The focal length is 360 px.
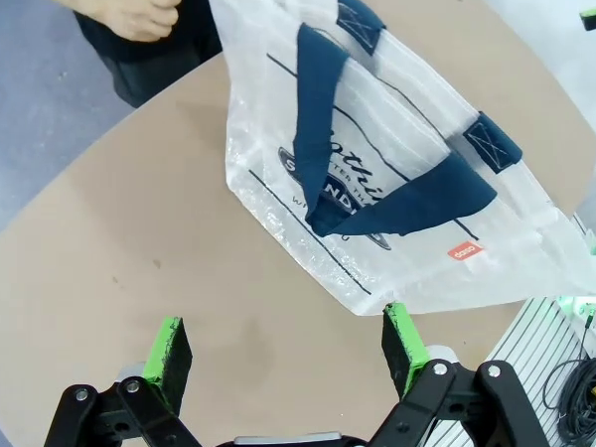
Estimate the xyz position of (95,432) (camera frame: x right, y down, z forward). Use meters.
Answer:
(-0.059, 0.060, 0.080)

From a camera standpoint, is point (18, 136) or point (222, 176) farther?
point (18, 136)

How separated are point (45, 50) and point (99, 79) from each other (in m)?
0.441

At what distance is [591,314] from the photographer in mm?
535

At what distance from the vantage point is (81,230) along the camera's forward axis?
1.343ft

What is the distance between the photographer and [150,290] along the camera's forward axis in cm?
41.0

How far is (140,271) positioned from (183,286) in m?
0.058

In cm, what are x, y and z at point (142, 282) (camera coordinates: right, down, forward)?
(-19.2, 7.2, 41.1)

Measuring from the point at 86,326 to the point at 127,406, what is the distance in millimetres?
382

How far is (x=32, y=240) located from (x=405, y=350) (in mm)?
487

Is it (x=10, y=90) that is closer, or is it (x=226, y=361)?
(x=226, y=361)

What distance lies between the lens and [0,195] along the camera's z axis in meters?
1.117

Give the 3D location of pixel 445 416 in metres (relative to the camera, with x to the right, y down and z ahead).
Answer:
(0.044, 0.058, 0.091)

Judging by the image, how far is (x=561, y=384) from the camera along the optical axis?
515 millimetres

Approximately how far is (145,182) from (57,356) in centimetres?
26.1

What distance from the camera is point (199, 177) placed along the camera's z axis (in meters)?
0.450

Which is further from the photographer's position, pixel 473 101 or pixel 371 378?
pixel 473 101

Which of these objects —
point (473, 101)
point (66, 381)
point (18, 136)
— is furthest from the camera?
point (18, 136)

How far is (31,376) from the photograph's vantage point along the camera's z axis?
354mm

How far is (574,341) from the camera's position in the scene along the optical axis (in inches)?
21.52

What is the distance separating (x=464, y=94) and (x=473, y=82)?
0.044 metres

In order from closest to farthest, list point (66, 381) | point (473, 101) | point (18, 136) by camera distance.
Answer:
1. point (66, 381)
2. point (473, 101)
3. point (18, 136)

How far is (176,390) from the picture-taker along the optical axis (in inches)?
4.30
